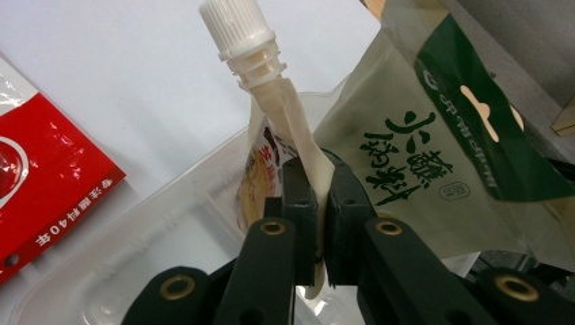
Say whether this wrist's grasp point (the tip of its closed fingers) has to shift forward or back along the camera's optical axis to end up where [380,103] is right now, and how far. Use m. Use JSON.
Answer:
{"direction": "forward", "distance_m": 0.053}

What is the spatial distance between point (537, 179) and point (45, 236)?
0.825 ft

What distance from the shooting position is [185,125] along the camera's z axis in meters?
0.24

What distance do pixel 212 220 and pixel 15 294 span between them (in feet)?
0.41

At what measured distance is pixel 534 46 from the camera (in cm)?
130.4

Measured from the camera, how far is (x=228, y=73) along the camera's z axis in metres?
0.26

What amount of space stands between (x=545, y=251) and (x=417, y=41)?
0.10 m

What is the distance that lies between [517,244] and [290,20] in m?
0.26

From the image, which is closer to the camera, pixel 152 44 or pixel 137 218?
pixel 137 218

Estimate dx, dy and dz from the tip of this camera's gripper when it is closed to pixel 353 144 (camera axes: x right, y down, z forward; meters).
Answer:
(0.033, -0.018, 0.072)

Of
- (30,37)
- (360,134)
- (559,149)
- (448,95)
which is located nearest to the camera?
(448,95)

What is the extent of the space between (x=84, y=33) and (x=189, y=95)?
9.9cm

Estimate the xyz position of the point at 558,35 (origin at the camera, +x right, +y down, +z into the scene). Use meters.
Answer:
(1.255, -0.586, 1.359)

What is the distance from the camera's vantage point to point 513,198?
0.12m

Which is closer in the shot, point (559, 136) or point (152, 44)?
point (152, 44)

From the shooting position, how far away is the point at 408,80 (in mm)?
149

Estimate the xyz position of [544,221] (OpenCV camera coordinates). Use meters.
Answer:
(0.093, 0.022, 0.106)

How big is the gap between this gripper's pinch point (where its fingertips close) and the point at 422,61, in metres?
0.07

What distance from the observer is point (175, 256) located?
0.21m

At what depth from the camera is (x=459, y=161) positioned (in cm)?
14.4

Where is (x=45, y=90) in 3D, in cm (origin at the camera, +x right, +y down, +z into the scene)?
(-18.2, -5.4, 22.0)

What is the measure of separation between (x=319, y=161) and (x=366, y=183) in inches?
4.17

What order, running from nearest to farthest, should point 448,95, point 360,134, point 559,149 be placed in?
1. point 448,95
2. point 360,134
3. point 559,149

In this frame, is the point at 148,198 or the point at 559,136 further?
the point at 559,136

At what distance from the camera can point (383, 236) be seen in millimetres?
66

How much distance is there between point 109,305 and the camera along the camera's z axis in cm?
19.1

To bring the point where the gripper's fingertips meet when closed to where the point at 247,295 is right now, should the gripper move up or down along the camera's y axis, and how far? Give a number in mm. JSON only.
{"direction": "down", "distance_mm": 16}
